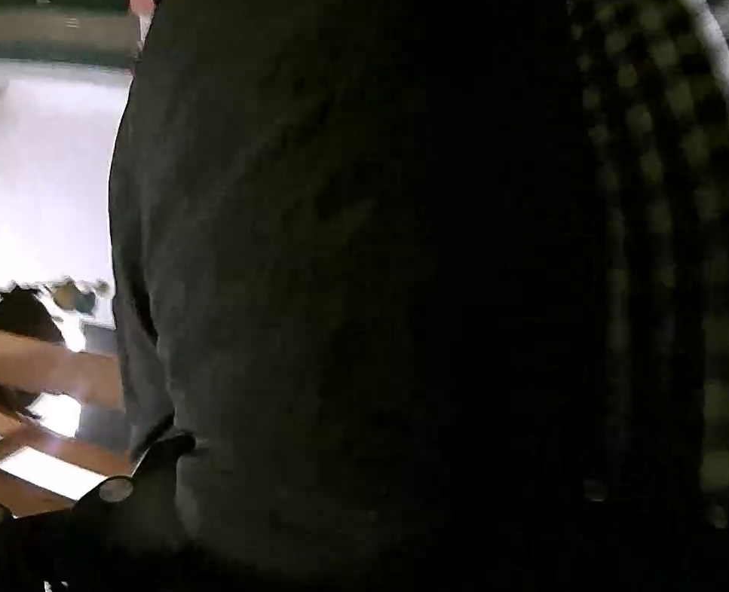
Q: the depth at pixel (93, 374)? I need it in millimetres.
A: 698 millimetres from the camera.
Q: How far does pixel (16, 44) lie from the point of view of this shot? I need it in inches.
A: 62.8 inches, roughly.
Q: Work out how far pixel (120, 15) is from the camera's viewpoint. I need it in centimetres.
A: 144.4 centimetres or so.
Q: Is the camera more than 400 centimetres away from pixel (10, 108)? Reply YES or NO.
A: NO.
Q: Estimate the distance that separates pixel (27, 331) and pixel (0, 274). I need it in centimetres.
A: ~158.2 centimetres
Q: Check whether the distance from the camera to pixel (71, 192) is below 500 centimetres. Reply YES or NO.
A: YES.
